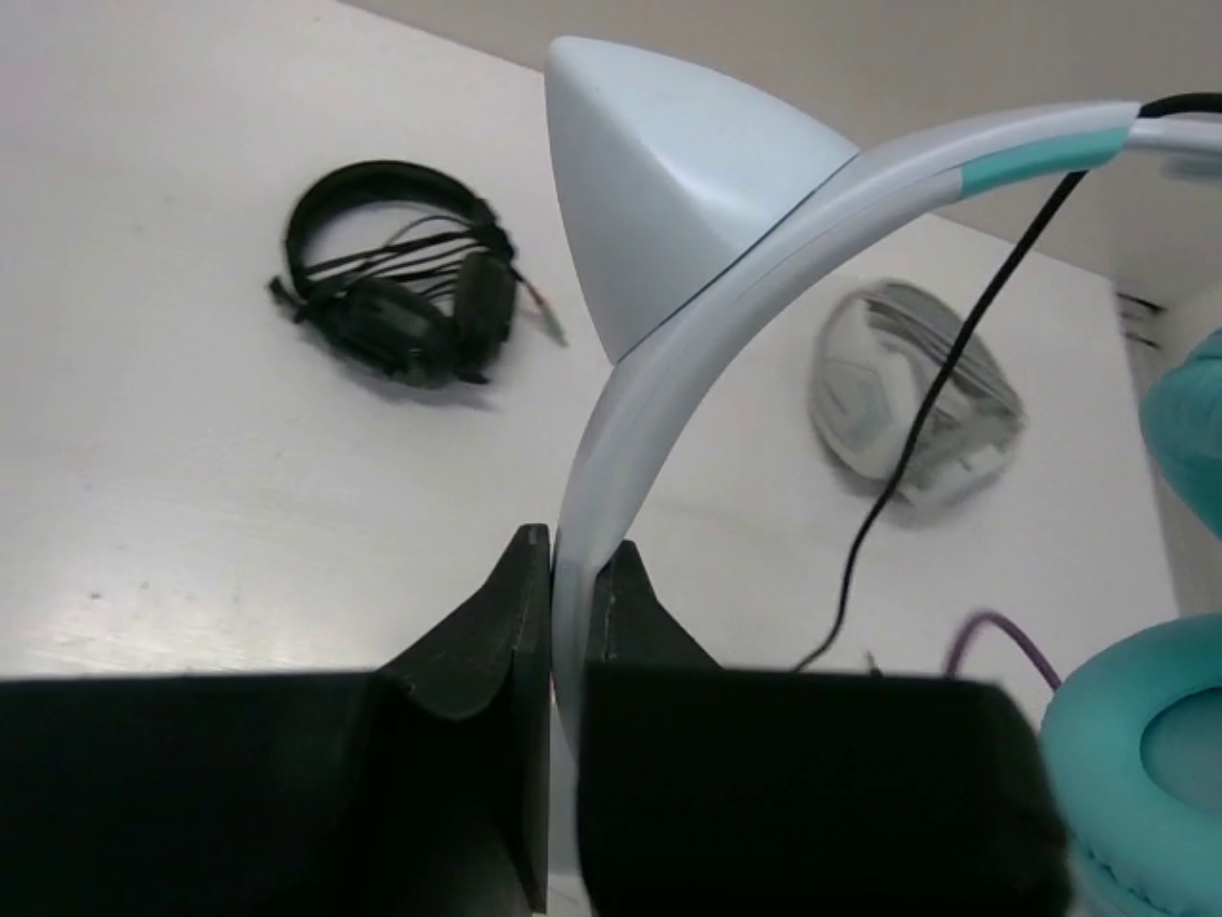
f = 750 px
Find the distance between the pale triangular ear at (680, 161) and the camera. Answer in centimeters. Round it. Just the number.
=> 11
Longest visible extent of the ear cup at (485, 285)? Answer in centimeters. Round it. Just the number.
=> 9
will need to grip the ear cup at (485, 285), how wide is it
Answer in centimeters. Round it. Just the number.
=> 4
